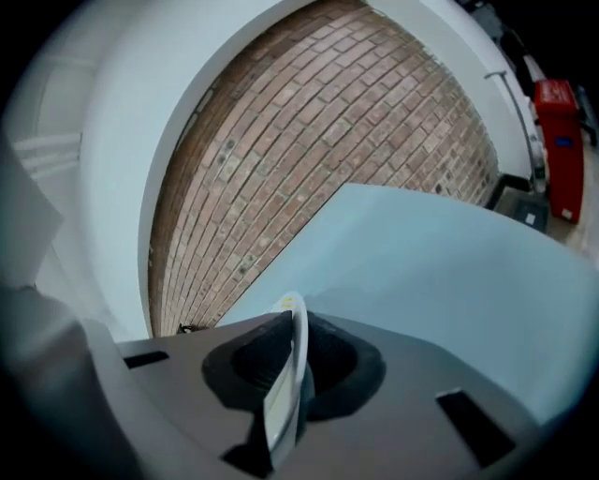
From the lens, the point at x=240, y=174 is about 512 mm away.
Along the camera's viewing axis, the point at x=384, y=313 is 96 mm out.
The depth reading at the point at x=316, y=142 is 449 mm.
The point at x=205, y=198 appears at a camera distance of 557 mm.
